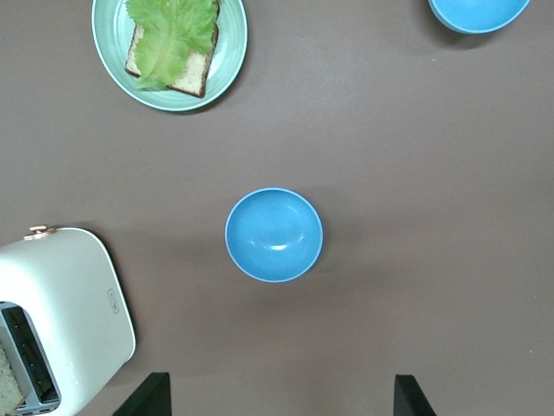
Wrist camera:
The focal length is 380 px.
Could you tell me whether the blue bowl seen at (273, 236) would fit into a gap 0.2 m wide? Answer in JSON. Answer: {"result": true}
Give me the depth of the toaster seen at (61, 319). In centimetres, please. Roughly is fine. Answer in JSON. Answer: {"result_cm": 45}
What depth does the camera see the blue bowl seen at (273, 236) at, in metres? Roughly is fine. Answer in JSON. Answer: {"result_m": 0.57}
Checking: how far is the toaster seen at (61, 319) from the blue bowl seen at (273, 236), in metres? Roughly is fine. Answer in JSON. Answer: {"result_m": 0.29}
